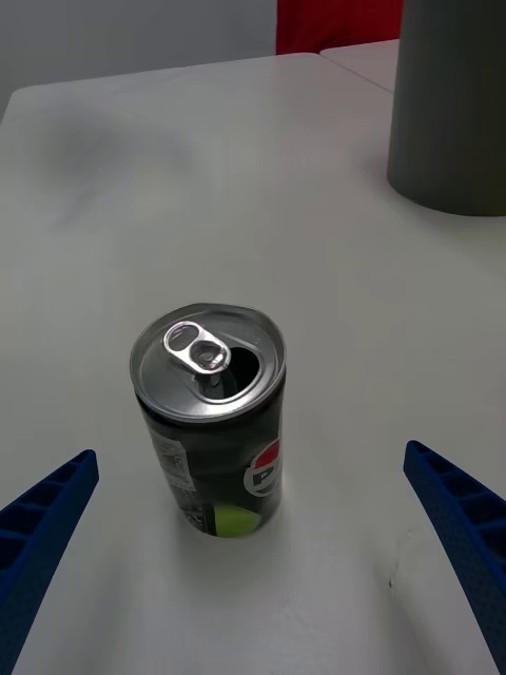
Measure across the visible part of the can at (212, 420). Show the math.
Real size ≈ 4.5 cm
Endpoints: (144, 420), (280, 420)
Apparent size = 280 − 144 = 136 px
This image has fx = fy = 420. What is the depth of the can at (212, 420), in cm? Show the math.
Distance = focal length × real size ÷ apparent size = 420 × 4.5 ÷ 136 = 13.9 cm
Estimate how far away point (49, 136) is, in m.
0.56
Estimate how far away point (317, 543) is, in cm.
18.8
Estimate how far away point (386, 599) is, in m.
0.17
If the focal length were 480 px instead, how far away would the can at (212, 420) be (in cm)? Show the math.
Distance = focal length × real size ÷ apparent size = 480 × 4.5 ÷ 136 = 15.9 cm
